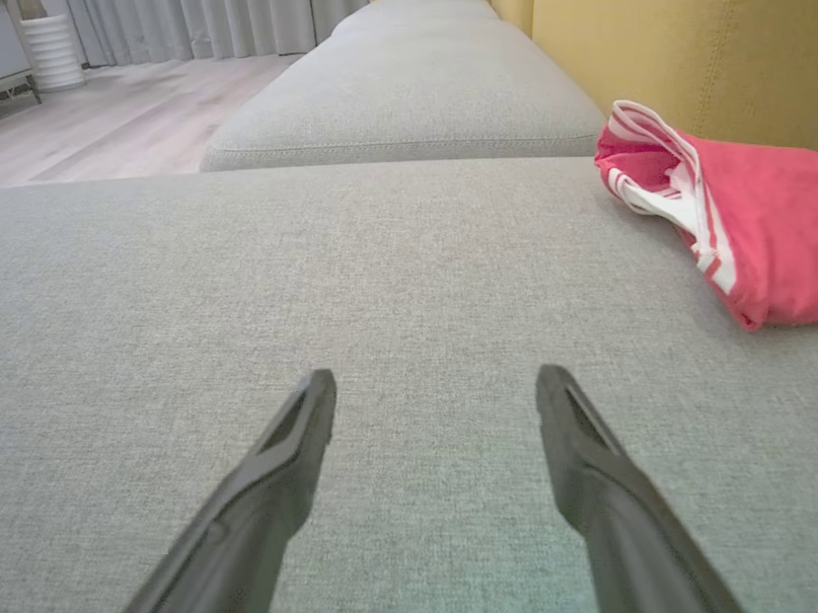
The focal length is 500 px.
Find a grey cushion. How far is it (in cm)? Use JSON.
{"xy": [434, 91], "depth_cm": 68.2}
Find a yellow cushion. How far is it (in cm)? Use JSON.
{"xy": [786, 41], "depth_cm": 47.3}
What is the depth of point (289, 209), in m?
0.329
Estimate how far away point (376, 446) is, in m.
0.180
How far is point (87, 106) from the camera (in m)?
2.425
